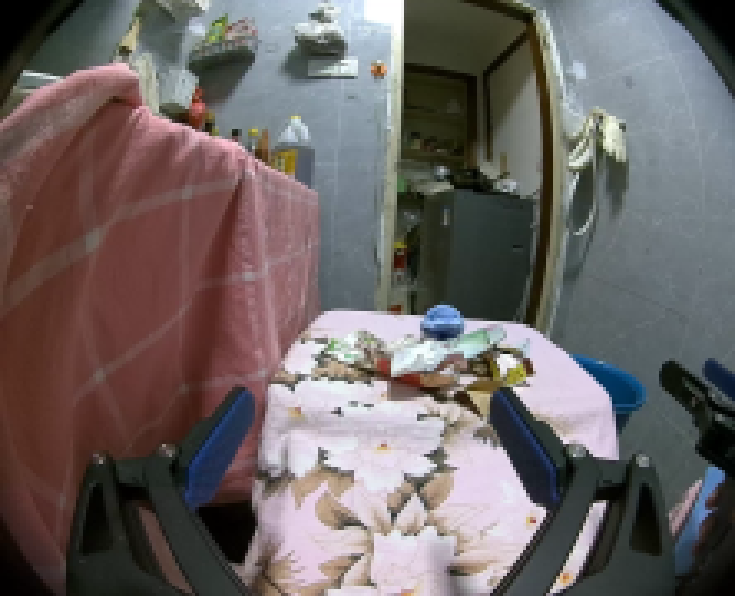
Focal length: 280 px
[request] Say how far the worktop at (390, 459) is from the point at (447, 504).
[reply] 6.8 centimetres
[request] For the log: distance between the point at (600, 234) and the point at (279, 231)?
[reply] 114.7 centimetres
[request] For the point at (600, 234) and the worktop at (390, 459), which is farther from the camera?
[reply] the point at (600, 234)
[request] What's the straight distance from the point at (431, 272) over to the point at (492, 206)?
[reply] 52.1 centimetres
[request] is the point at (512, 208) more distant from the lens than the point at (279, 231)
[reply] yes
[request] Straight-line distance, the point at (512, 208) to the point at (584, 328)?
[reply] 72.1 centimetres
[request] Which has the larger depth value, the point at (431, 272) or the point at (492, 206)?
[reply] the point at (431, 272)
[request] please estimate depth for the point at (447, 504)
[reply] 17.0 centimetres
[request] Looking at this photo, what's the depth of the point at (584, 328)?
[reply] 92.2 centimetres
